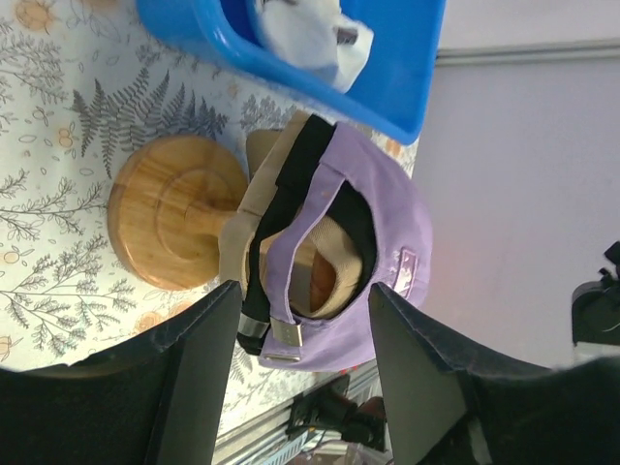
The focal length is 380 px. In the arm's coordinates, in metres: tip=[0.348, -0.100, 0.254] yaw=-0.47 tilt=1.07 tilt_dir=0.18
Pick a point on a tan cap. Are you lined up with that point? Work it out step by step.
Tan cap: pixel (242, 227)
Spot straight below the gripper: (38, 205)
Offset right in the picture ≈ 0.027 m
Offset up in the picture ≈ 0.007 m (measured in the arm's xy plane; from this camera angle, the point appears below the landing spot)
Picture right, in the arm's axes = (cos(yaw), sin(yaw)) = (cos(-0.47), sin(-0.47)) = (0.892, -0.453)
Picture up, in the arm's axes = (-sin(yaw), cos(yaw)) = (0.453, 0.892)
Move = offset right · picture right + offset up · picture up = 0.027 · (0.892, -0.453) + 0.007 · (0.453, 0.892) = (0.027, -0.006) m
Target = tip + move = (0.348, -0.100) + (0.027, -0.006) = (0.375, -0.106) m
Distance to move = √(0.027² + (-0.006)²) = 0.028 m
Lined up (within 0.02 m)? 0.028 ≥ 0.02, so no
